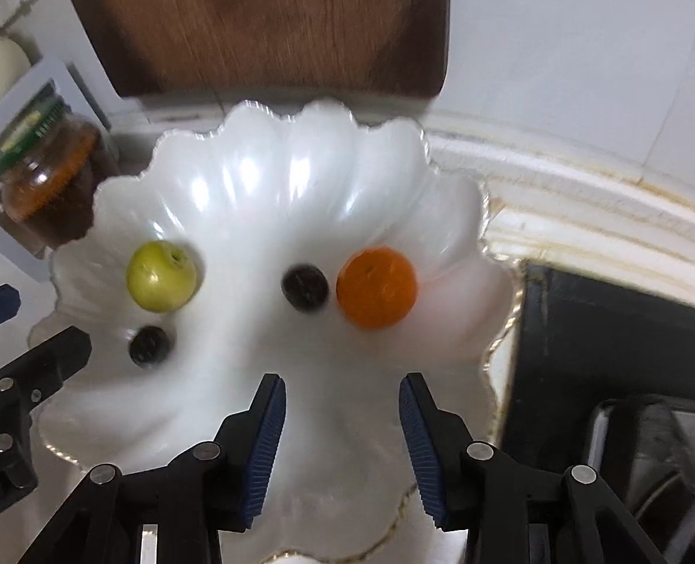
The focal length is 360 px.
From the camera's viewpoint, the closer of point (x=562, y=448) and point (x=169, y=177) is point (x=562, y=448).
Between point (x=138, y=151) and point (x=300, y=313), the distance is 10.7 inches.
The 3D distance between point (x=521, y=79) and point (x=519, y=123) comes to 1.4 inches.
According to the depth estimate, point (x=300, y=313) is 8.8 inches from the camera.
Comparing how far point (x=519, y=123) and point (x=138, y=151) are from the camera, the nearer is point (x=519, y=123).
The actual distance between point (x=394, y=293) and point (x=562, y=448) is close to 5.3 inches.
